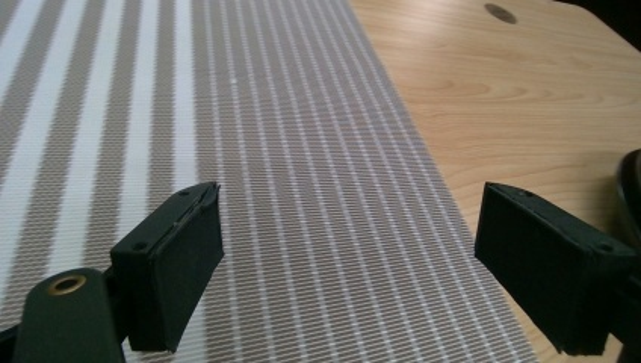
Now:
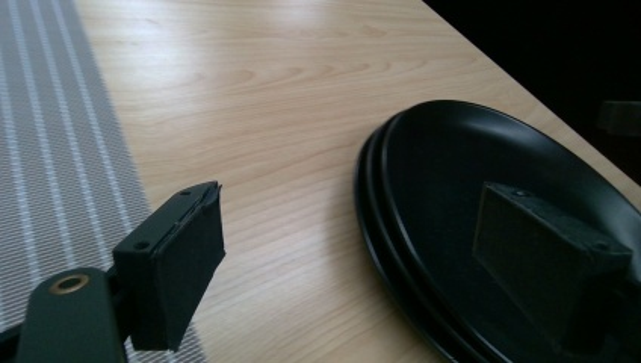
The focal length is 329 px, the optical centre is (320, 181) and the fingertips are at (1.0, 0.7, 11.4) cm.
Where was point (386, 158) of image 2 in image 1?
out of view
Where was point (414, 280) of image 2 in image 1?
out of view
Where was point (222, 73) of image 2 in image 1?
[466, 83]
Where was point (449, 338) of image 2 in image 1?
out of view
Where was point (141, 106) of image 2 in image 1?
[418, 100]
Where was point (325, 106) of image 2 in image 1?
[553, 127]
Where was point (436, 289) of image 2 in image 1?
out of view
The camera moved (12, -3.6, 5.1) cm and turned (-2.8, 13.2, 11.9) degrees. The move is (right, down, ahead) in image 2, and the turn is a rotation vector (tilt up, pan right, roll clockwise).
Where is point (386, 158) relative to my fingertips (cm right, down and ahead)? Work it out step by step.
Same point in image 1: out of view, so can't triangulate
Depth: about 19.0 cm
Right of the camera = (x - centre x) * depth / focal length = (386 - 320) * 19.0 / 329 = 3.8 cm
Down from the camera = (y - centre y) * depth / focal length = (158 - 181) * 19.0 / 329 = -1.3 cm
Offset = (right, down, depth) - fingertips = (3.8, -1.3, 19.0) - (1.0, 0.7, 11.4) = (2.8, -2.0, 7.6) cm
Between the fingers? no
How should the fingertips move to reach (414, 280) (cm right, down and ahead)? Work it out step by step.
Same point in image 1: out of view, so can't triangulate
Depth: about 15.4 cm
Right of the camera = (x - centre x) * depth / focal length = (414 - 320) * 15.4 / 329 = 4.4 cm
Down from the camera = (y - centre y) * depth / focal length = (280 - 181) * 15.4 / 329 = 4.6 cm
Offset = (right, down, depth) - fingertips = (4.4, 4.6, 15.4) - (1.0, 0.7, 11.4) = (3.4, 3.9, 4.0) cm
Between the fingers? no
